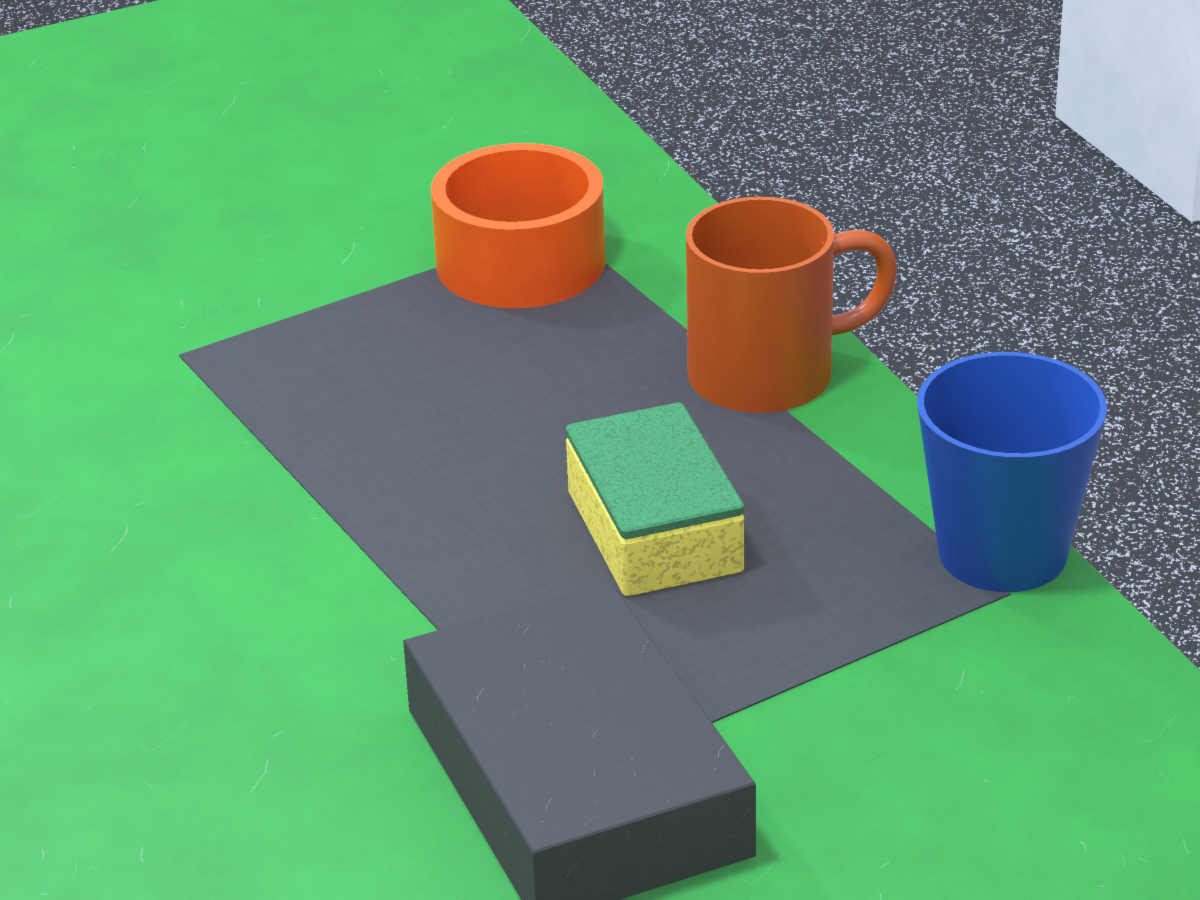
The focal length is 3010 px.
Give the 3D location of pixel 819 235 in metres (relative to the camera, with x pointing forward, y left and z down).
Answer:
(1.491, -0.109, -0.106)

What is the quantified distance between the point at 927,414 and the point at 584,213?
28.2 centimetres

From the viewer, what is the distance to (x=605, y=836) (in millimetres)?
1186

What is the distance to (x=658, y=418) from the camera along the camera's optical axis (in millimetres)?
1421

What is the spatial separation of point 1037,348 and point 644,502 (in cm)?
144.8

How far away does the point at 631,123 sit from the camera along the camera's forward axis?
1742 millimetres

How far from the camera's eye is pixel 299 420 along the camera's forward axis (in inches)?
58.98

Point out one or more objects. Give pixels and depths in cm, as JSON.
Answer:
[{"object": "box", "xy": [579, 749], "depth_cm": 122.4}]

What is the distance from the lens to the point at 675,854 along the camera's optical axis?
120.7cm

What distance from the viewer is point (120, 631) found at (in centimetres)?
136.4

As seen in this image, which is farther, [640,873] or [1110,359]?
[1110,359]

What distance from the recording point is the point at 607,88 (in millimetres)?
3195

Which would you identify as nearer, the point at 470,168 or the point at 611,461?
the point at 611,461

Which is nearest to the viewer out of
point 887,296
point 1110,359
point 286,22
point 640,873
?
point 640,873

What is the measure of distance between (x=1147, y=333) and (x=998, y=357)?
1.435 m

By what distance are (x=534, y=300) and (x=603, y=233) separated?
0.182 feet

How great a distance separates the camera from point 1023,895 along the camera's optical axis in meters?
1.207

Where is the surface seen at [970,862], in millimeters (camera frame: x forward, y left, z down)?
(1223, -151, 168)
